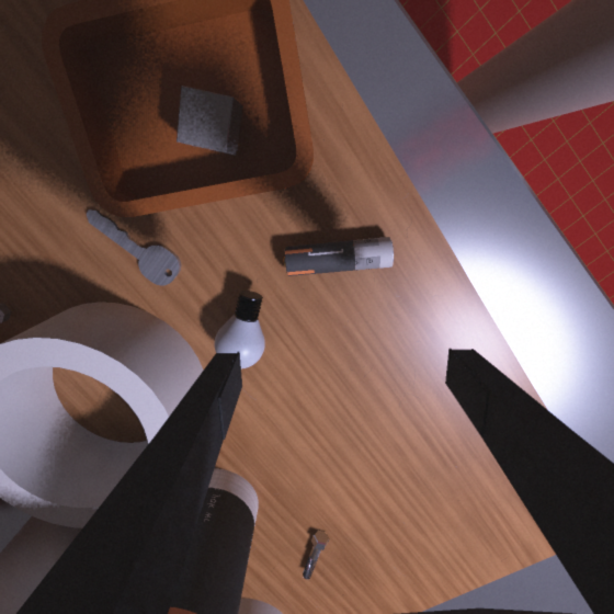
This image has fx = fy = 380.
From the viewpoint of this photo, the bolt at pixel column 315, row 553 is 24.3 cm away.
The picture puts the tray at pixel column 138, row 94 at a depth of 16.7 cm.
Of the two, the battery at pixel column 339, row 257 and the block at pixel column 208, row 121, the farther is the battery.
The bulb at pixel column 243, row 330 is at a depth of 18.2 cm.
